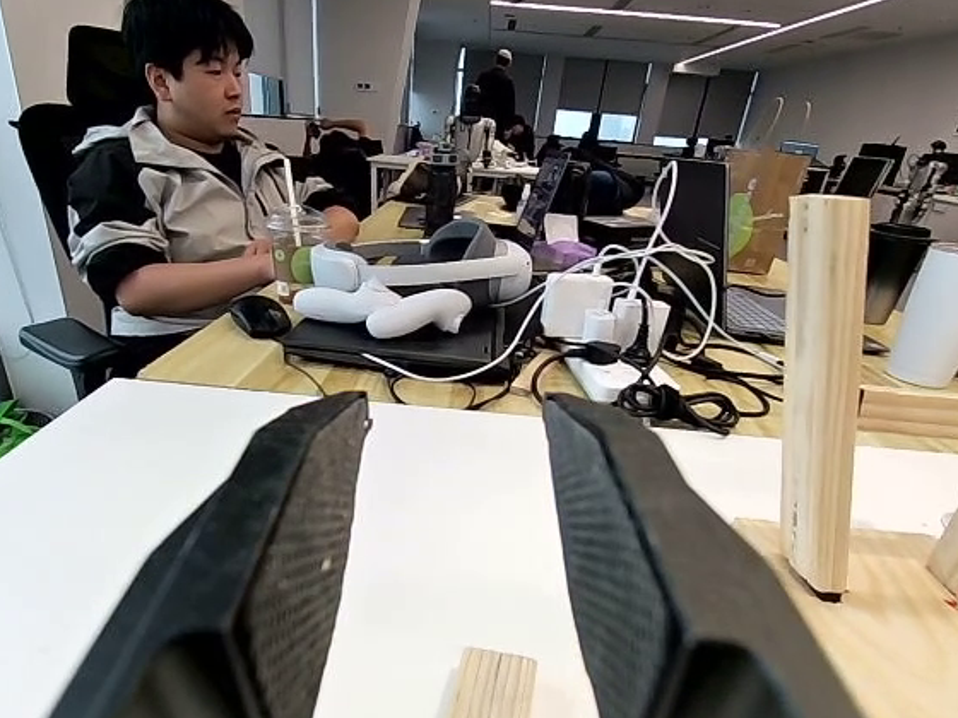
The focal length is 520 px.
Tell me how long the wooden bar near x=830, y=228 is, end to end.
around 199 millimetres
